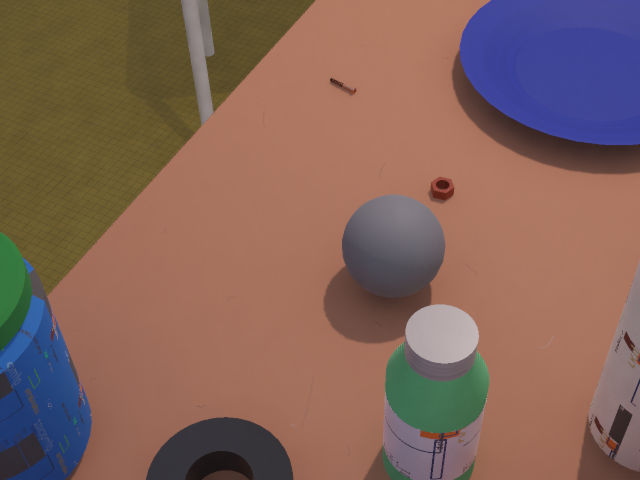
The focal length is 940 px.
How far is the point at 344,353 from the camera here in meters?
0.503

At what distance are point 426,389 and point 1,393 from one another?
0.175 metres

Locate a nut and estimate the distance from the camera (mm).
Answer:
(442,184), 582 mm

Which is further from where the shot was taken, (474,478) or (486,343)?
(486,343)

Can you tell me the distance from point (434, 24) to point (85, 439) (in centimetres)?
40.6

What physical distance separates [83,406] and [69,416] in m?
0.020

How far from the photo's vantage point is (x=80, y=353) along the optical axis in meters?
0.508

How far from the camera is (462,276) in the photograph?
0.536m

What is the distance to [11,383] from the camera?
38.6cm

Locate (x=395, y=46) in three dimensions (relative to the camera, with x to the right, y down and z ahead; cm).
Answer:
(5.5, -14.1, 68.4)

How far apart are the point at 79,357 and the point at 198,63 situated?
4.329ft

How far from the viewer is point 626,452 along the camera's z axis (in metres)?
0.440

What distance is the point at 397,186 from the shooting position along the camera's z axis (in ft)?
1.925

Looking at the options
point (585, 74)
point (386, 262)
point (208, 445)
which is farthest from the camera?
point (585, 74)

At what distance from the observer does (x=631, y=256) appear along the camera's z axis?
54.2 centimetres

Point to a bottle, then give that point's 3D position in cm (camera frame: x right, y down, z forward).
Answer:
(434, 397), at (4.8, 6.5, 38.9)

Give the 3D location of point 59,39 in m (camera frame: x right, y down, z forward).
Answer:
(-0.633, -0.487, 2.276)

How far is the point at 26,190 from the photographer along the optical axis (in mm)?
1927

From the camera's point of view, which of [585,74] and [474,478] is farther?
[585,74]
